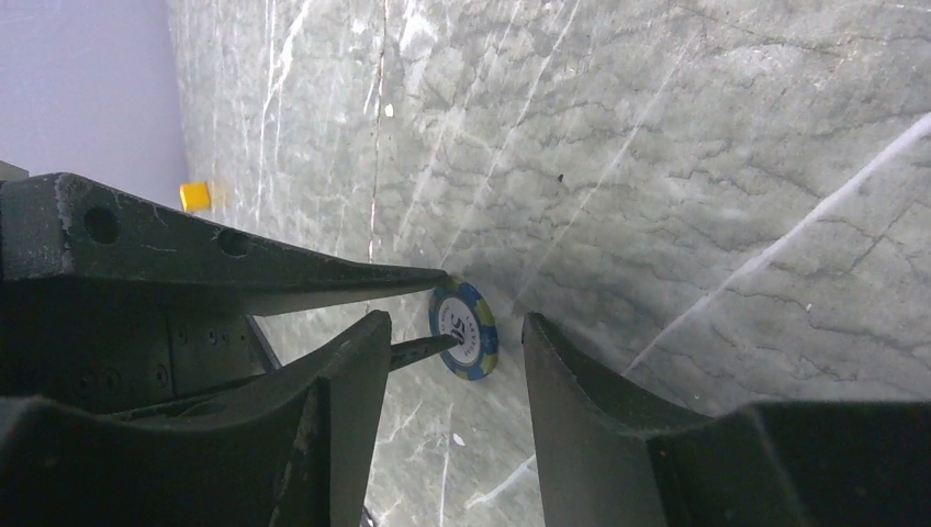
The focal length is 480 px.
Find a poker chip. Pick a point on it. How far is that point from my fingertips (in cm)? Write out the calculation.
Where the fingertips would meet: at (455, 321), depth ~ 14.9 cm
Poker chip: at (460, 312), depth ~ 18.4 cm
Forward = object depth - fingertip depth = 18.4 - 14.9 = 3.5 cm
Right of the fingertips ~ 0.1 cm
Down from the fingertips ~ 0.1 cm
Straight-line distance = sqrt(forward**2 + right**2 + down**2) = sqrt(3.5**2 + 0.1**2 + 0.1**2) = 3.5 cm
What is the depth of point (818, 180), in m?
0.087
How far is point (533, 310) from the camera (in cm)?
15.3
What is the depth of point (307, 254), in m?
0.144
